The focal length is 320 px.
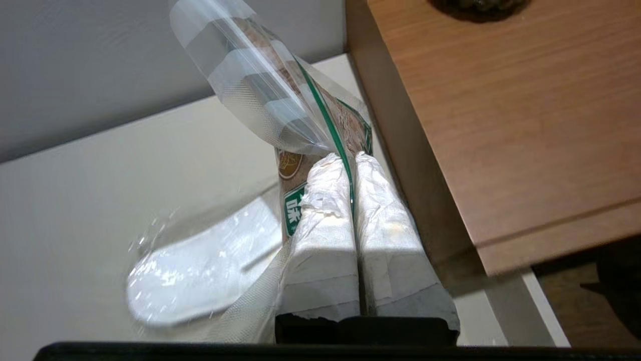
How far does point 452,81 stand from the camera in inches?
10.93

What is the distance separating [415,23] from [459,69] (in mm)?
68

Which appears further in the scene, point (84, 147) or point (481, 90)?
point (84, 147)

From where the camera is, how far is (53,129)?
510 mm

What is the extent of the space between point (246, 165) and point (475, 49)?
0.303 meters

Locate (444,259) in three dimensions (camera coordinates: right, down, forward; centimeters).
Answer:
(11.3, 7.2, 29.2)

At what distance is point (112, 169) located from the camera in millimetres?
468

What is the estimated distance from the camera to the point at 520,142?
9.74 inches

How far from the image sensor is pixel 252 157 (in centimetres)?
44.9

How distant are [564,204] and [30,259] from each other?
593mm

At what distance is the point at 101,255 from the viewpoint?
16.31 inches

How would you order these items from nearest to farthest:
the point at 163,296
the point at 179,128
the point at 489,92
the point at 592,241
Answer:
1. the point at 592,241
2. the point at 489,92
3. the point at 163,296
4. the point at 179,128

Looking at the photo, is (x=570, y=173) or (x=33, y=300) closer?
(x=570, y=173)

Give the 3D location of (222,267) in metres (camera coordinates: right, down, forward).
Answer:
(-0.112, 0.101, 0.373)

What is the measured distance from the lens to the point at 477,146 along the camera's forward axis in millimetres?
250

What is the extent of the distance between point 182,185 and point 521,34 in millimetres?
426

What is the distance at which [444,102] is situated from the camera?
0.886 feet
